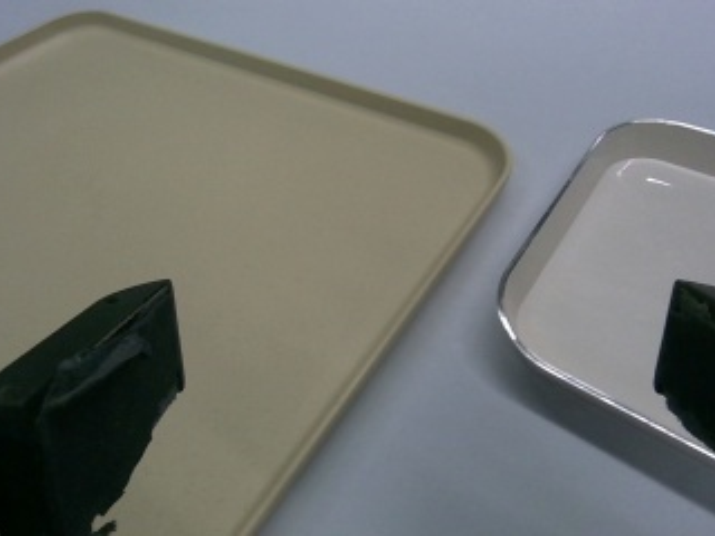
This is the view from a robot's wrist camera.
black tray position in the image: no black tray in this image
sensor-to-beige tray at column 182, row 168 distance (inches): 10.4
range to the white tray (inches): 7.8
